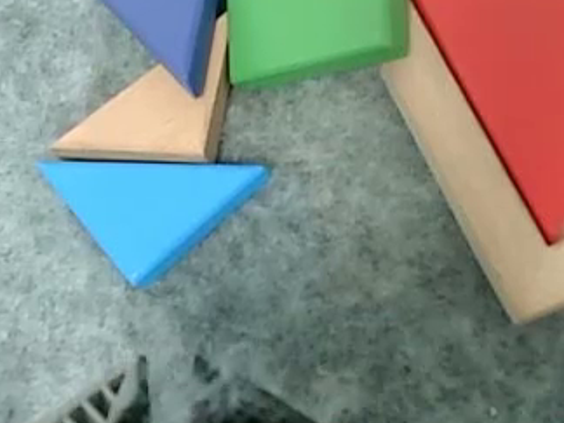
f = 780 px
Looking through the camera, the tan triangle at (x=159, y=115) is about 16 centimetres away.
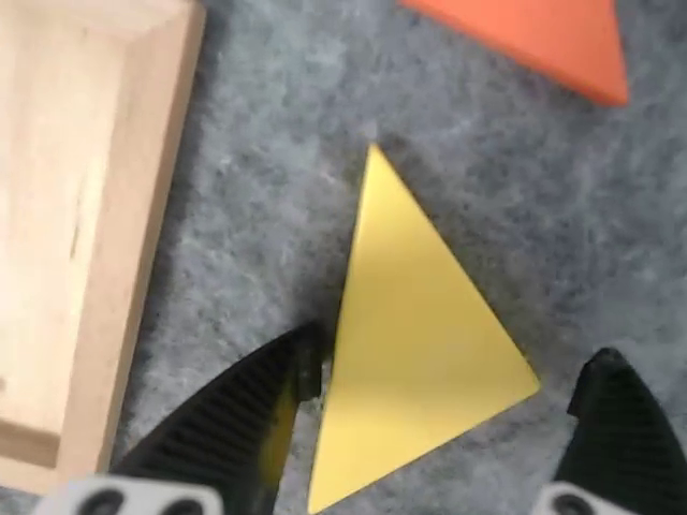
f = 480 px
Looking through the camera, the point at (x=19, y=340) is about 11 centimetres away.
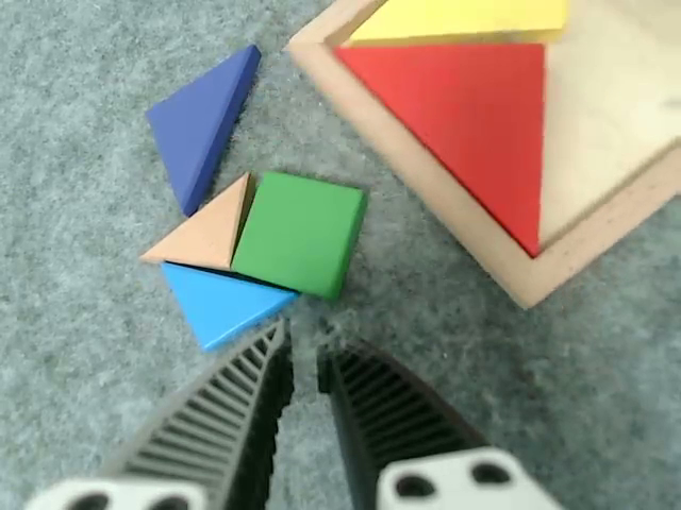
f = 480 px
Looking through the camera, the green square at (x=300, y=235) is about 15 centimetres away.
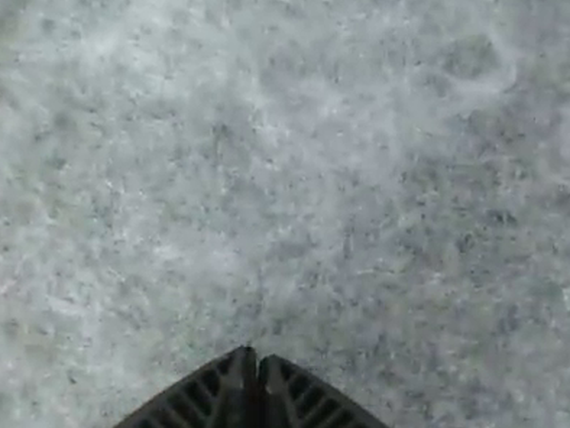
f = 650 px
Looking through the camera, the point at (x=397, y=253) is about 14 centimetres away.
